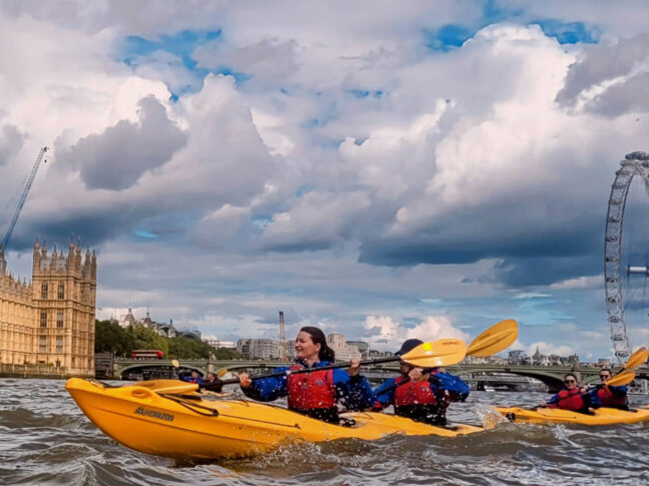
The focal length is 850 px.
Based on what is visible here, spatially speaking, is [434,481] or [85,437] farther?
[85,437]

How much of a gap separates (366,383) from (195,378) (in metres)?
5.99

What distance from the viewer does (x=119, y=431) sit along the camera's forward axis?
406 inches

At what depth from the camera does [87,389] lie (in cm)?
1006

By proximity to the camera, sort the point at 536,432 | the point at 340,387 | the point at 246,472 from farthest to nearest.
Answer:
the point at 536,432 > the point at 340,387 > the point at 246,472

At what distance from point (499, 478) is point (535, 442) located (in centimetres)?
508

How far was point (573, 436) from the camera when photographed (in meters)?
17.9

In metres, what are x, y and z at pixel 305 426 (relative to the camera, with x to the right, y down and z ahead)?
(-0.26, 2.43, 11.32)

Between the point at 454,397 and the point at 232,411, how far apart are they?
13.7ft

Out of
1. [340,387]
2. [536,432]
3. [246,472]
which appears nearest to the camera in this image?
[246,472]

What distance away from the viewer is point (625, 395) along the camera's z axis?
82.2ft

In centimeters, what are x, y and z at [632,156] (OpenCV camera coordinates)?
(2568, -722, 7337)

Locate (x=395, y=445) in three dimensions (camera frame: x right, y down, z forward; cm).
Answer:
(99, 285, 1210)

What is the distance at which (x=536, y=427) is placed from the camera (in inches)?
710

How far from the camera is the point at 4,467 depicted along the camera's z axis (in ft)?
32.5

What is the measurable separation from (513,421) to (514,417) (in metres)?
0.10

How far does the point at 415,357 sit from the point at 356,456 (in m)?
1.90

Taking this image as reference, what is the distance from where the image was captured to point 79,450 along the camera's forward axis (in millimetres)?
11663

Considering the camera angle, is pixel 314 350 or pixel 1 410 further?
pixel 1 410

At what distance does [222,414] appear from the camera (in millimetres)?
10637

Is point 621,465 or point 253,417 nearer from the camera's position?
point 253,417

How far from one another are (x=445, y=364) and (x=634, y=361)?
13.2 metres

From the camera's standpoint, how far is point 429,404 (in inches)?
532
